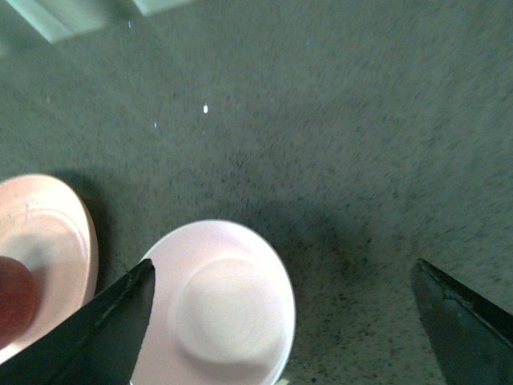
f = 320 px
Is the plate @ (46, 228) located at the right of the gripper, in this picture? no
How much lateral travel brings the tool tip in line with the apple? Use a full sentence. To be in line with the apple, the fingertips should slide 8.3 inches to the left.
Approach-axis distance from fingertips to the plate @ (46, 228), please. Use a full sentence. In the gripper's forward direction, the gap from the tips to the plate @ (46, 228) measures 7.2 inches.
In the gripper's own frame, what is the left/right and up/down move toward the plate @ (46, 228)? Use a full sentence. The alignment correction needed for the plate @ (46, 228) in the gripper frame is 8.6 inches to the left and 4.6 inches down.
